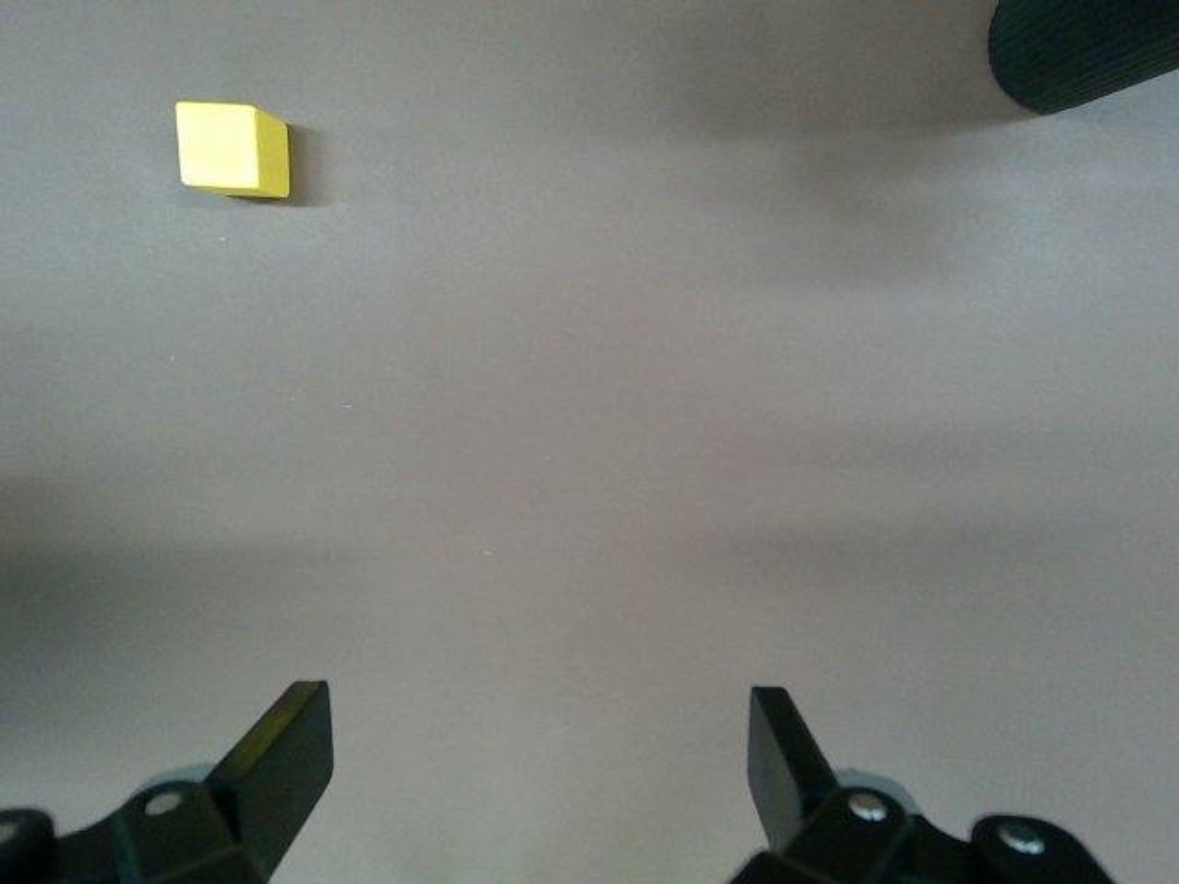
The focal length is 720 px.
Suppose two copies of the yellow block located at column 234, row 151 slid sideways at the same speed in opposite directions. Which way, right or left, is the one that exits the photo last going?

Right

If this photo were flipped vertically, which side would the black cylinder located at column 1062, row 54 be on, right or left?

Right

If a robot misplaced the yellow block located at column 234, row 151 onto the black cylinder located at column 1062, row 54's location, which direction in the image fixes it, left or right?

Left

